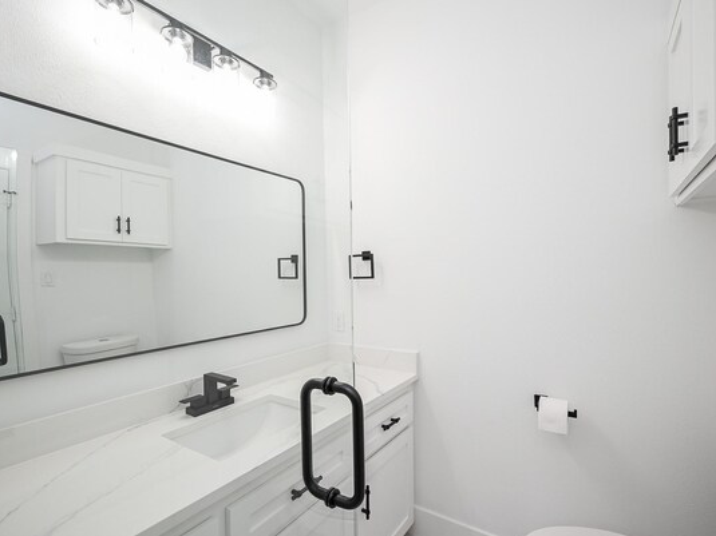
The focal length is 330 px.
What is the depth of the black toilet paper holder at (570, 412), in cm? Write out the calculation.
Edges: (533, 401), (577, 410)
Real size ≈ 18.9 cm
Size in pixels = sqrt((577 - 533)^2 + (410 - 401)^2) = 45 px
Depth = focal length * real size / size in pixels = 330 * 18.9 / 45 = 138.6 cm
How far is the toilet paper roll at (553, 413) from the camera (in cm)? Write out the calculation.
Edges: (553, 397), (553, 433)
Real size ≈ 14.4 cm
Size in pixels = 433 - 397 = 36 px
Depth = focal length * real size / size in pixels = 330 * 14.4 / 36 = 132.0 cm
